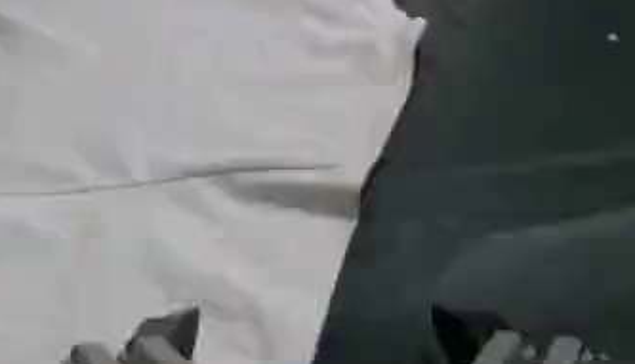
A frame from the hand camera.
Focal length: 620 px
Question: I want to know how far pixel (460, 54) is from the camera.
Answer: Approx. 38.0 cm.

Question: Which is nearer to the camera, would you say: pixel (607, 281) or pixel (491, 122)?
Answer: Pixel (607, 281).

Question: What depth does the camera see pixel (48, 359) at?
Answer: Approx. 23.1 cm.

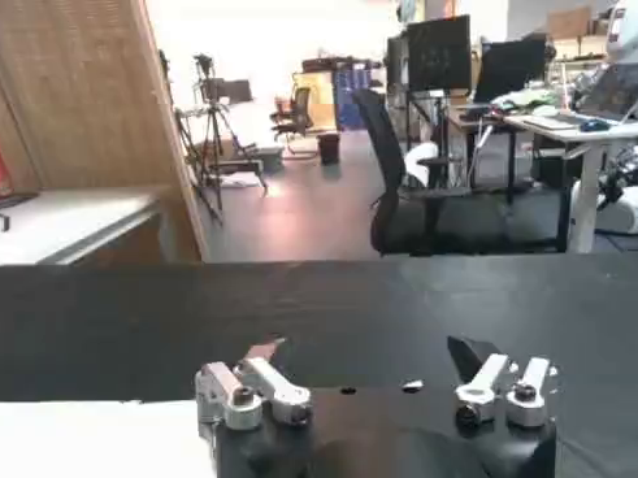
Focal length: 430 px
Question: I want to know how far pixel (13, 314) is from the camera.
Answer: Approx. 60.9 cm.

Question: Which is nearer to the camera, would you say: pixel (92, 199) or pixel (632, 277)?
Answer: Pixel (632, 277).

Question: What depth does the camera see pixel (26, 207) at?
Answer: Approx. 133.6 cm.

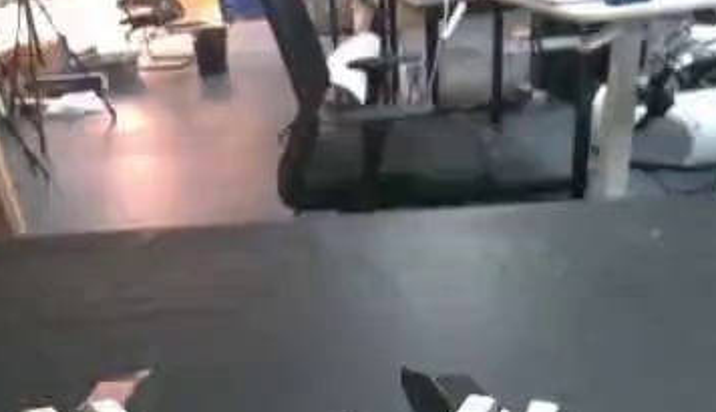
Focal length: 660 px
Question: I want to know how far pixel (224, 324) is from the camera.
Answer: Approx. 44.8 cm.

Question: Which is nearer to the camera, would you say: pixel (686, 105) or pixel (324, 153)?
Answer: Pixel (324, 153).

Question: What depth does the camera see pixel (375, 117) at?
Answer: Approx. 149.9 cm.

